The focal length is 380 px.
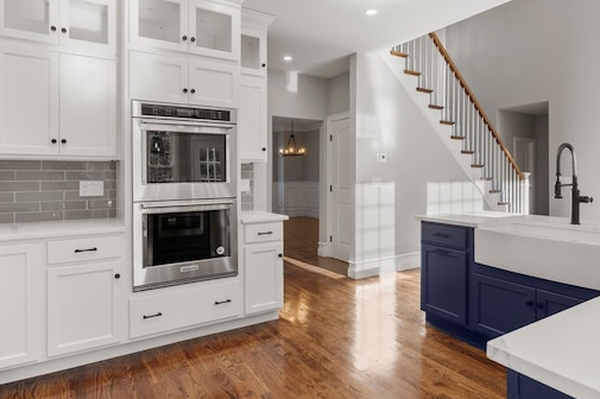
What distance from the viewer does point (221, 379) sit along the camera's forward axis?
240 cm

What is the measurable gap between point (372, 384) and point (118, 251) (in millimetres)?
1848

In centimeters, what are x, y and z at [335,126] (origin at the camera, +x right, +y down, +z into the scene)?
(52, -107, 557)

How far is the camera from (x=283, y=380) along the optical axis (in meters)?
2.39

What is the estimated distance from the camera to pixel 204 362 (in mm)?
2607

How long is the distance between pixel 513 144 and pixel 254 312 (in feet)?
22.1

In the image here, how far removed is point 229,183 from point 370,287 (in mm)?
2190

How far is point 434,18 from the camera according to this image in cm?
371

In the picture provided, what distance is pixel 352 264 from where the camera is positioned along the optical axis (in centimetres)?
477

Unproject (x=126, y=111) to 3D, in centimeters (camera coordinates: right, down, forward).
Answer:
(-121, -62, 264)

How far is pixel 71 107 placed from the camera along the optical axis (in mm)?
2635

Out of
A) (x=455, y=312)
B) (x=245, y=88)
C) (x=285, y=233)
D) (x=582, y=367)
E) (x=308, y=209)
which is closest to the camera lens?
(x=582, y=367)

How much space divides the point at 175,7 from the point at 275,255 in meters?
2.12

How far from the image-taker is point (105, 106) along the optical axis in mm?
2750

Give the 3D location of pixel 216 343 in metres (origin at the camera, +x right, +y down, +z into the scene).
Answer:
(-0.62, 1.08, 2.90)

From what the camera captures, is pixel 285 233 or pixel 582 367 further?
pixel 285 233

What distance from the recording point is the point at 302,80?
5512 millimetres

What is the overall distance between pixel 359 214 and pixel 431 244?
1.72m

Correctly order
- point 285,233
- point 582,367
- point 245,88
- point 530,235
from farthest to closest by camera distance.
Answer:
point 285,233
point 245,88
point 530,235
point 582,367

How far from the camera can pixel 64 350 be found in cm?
245

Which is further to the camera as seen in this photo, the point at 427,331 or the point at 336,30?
the point at 336,30

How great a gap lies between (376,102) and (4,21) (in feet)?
12.4

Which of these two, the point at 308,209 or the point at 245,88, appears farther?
the point at 308,209
